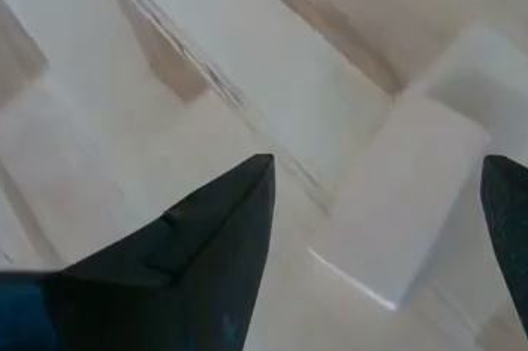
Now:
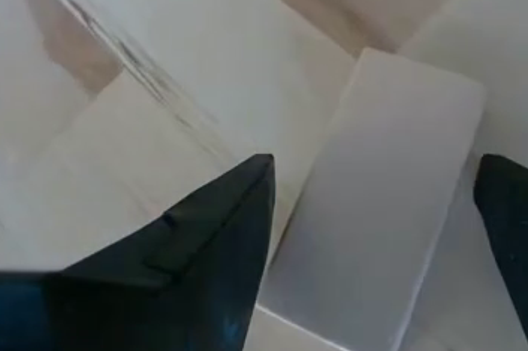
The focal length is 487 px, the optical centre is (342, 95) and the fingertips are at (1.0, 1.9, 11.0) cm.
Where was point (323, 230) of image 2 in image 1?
[356, 213]
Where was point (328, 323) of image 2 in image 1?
[359, 270]
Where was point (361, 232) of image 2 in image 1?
[383, 212]
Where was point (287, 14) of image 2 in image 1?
[333, 54]
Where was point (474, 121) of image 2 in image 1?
[477, 155]
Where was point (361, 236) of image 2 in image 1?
[383, 215]
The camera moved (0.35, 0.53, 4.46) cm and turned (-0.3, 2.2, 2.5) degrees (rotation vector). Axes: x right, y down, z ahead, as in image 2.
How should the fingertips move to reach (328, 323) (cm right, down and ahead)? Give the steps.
Match in image 1: (359, 270)
Lens distortion: small
With the camera's turn undone = (359, 270) rotated by (0.3, -2.2, -2.5) degrees = (348, 266)
Disparity in y = 266 − 323 = -57 px
Pixels from centre = 266 − 95 = 171 px
Depth = (focal length × move down − pixels from centre × move ahead) / disparity = (487 × 0.53 − 171 × 4.46) / (-57) = (258.11 − 762.66) / (-57) = -504.55 / (-57) = 8.9 cm
Right of the camera = (x − centre x) × depth / focal length = (328 − 342) × 8.9 / 487 = -0.3 cm
Down from the camera = (y − centre y) × depth / focal length = (323 − 95) × 8.9 / 487 = 4.2 cm
From the fingertips = (right, down, depth) − fingertips = (-0.3, 4.2, 8.9) − (1.0, 1.9, 11.0) = (-1.3, 2.3, -2.1) cm
Between the fingers? maybe
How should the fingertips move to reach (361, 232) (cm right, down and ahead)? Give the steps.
Match in image 1: (383, 212)
Lens distortion: small
With the camera's turn undone = (383, 212) rotated by (0.3, -2.2, -2.5) degrees = (369, 208)
Disparity in y = 208 − 232 = -24 px
Pixels from centre = 208 − 95 = 113 px
Depth = (focal length × move down − pixels from centre × move ahead) / disparity = (487 × 0.53 − 113 × 4.46) / (-24) = (258.11 − 503.98) / (-24) = -245.87 / (-24) = 10.2 cm
Right of the camera = (x − centre x) × depth / focal length = (361 − 342) × 10.2 / 487 = 0.4 cm
Down from the camera = (y − centre y) × depth / focal length = (232 − 95) × 10.2 / 487 = 2.9 cm
From the fingertips = (right, down, depth) − fingertips = (0.4, 2.9, 10.2) − (1.0, 1.9, 11.0) = (-0.6, 1.0, -0.8) cm
Between the fingers? yes
